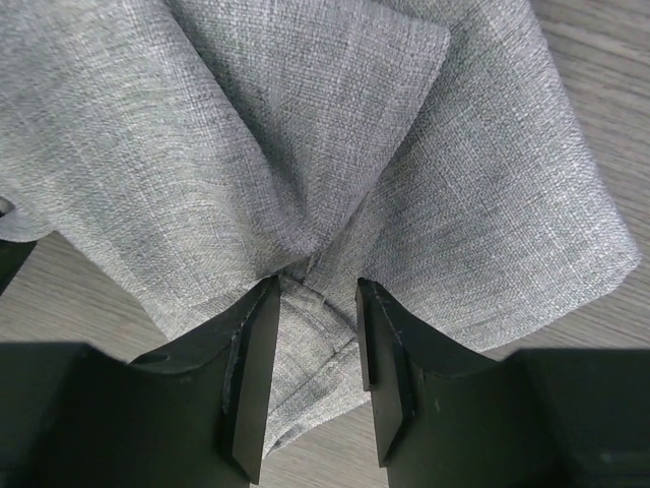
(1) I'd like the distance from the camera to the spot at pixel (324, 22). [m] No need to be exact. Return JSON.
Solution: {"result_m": 0.10}
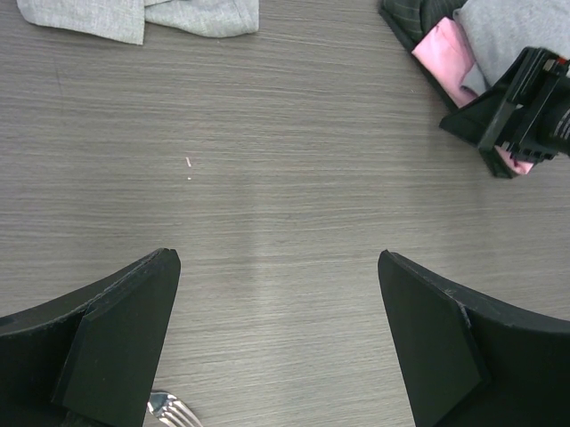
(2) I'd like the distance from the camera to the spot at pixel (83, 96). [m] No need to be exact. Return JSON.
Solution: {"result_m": 0.35}
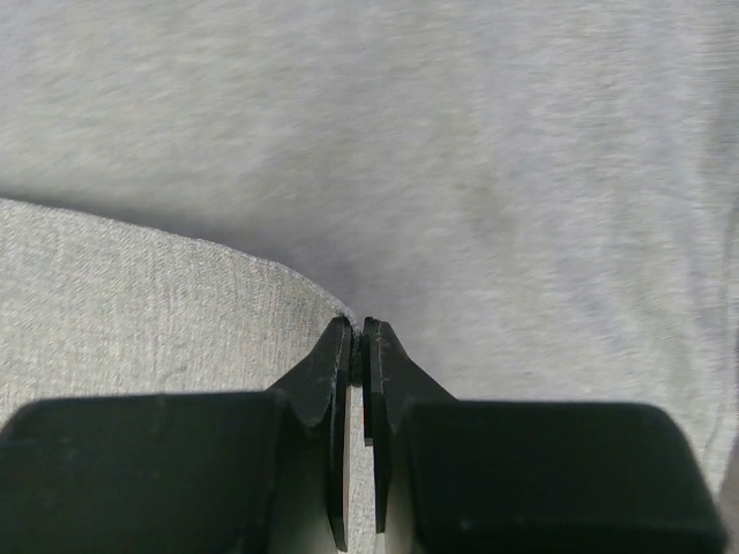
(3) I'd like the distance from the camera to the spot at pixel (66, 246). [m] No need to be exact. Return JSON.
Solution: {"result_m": 0.16}
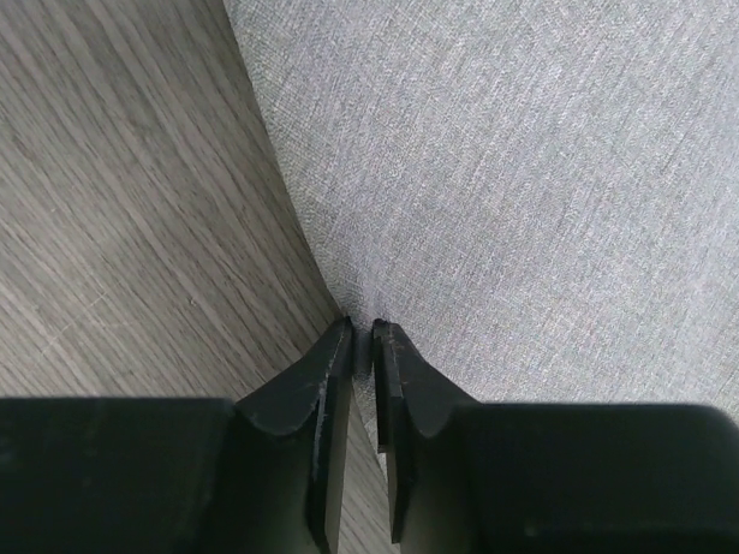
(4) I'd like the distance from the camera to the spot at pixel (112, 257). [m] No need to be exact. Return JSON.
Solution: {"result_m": 0.12}
